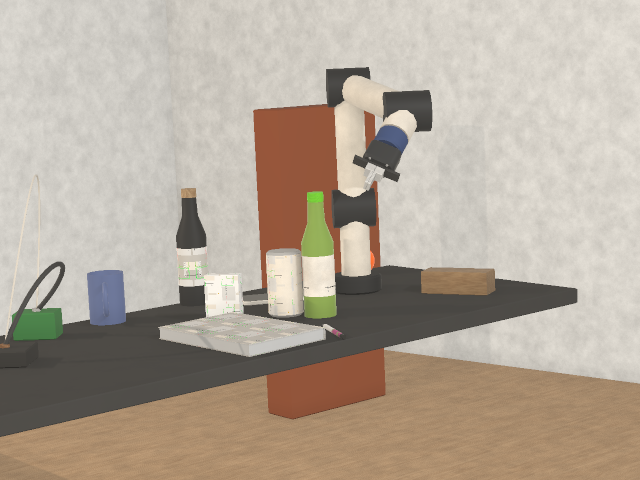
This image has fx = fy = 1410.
The block seen at (458, 281) lies at roughly 9.1 ft from the camera.
From the viewpoint of this photo, the can seen at (284, 282) is 8.6 ft away.
Measured from the camera, the closer of the spot at pixel (186, 18) and the bottle seen at (318, 262) is the bottle seen at (318, 262).
Relative to the camera, the box seen at (223, 293) sits at a depth of 8.5 ft.
The spot at pixel (43, 339) appears at a camera distance of 8.3 ft.
